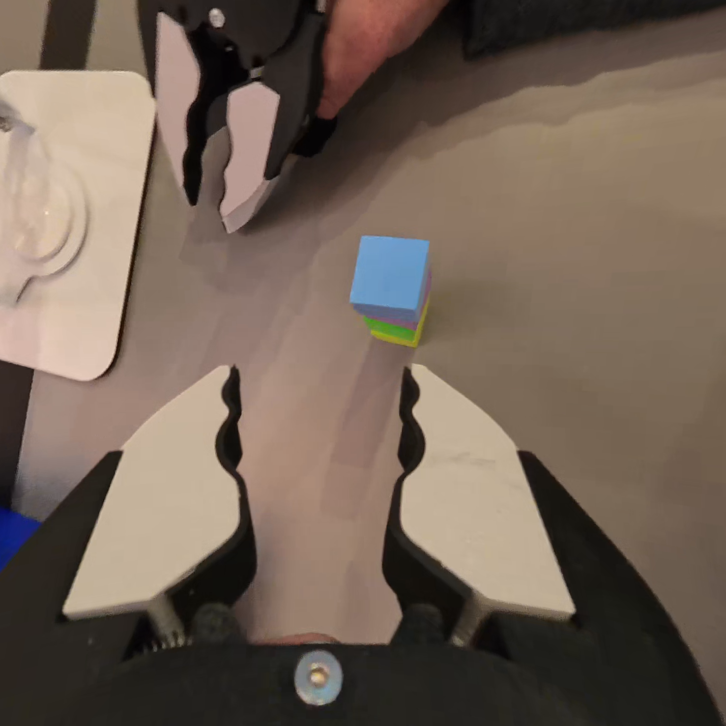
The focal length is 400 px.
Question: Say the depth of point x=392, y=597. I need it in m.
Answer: 0.236 m

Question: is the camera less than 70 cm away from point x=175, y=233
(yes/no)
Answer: yes

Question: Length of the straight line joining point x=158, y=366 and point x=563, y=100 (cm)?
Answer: 29.6 cm

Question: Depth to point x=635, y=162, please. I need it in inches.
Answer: 9.3 in

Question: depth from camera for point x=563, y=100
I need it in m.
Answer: 0.245 m

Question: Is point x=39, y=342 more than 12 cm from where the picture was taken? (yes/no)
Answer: yes

